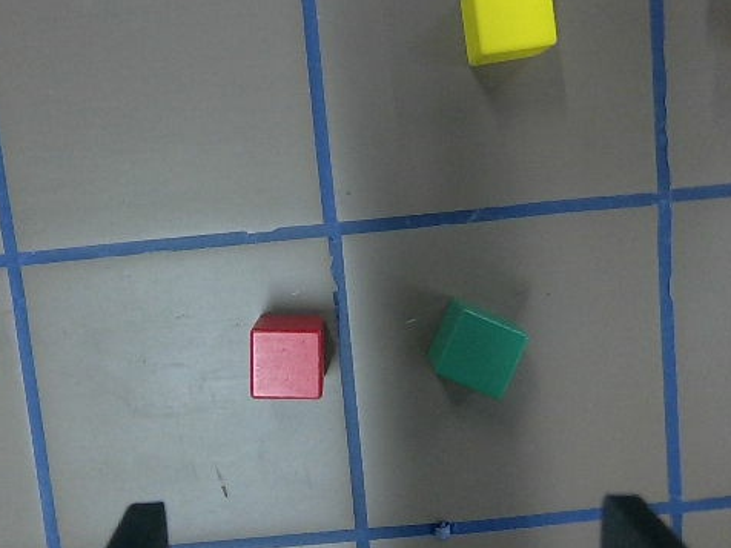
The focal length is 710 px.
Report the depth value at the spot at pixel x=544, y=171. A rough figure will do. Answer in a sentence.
The spot at pixel x=544, y=171 has a depth from the camera of 52 cm.

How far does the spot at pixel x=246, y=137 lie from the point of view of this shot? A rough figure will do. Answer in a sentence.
The photo places the spot at pixel x=246, y=137 at a depth of 51 cm.

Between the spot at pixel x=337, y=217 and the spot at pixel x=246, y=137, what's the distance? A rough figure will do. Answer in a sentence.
Measured in 3D, the distance from the spot at pixel x=337, y=217 to the spot at pixel x=246, y=137 is 9 cm.

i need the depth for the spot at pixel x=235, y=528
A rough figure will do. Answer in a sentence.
Relative to the camera, the spot at pixel x=235, y=528 sits at a depth of 55 cm.

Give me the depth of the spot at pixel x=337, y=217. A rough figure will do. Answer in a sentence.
Looking through the camera, the spot at pixel x=337, y=217 is about 52 cm away.

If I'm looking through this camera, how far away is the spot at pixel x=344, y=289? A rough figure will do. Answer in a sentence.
In camera coordinates, the spot at pixel x=344, y=289 has a depth of 53 cm.

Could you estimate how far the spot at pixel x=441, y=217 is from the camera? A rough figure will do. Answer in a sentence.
The range from the camera to the spot at pixel x=441, y=217 is 53 cm.

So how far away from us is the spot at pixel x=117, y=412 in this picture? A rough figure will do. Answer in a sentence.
The estimated depth of the spot at pixel x=117, y=412 from the camera is 54 cm.

